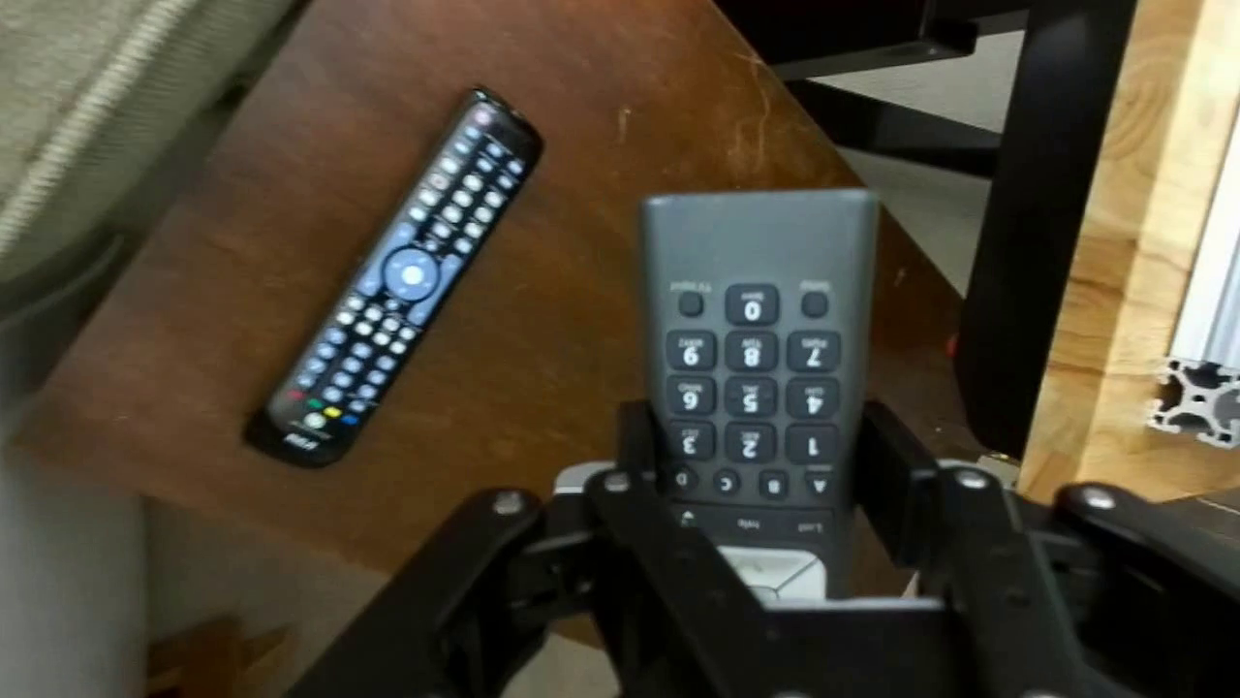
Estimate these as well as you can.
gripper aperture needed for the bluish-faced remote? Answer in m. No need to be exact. I'd put it at 0.04 m.
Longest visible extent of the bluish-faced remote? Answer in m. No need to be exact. It's 0.21 m long.
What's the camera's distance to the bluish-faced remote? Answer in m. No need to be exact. 0.36 m or so.
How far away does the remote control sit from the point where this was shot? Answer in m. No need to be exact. It's about 0.15 m away.
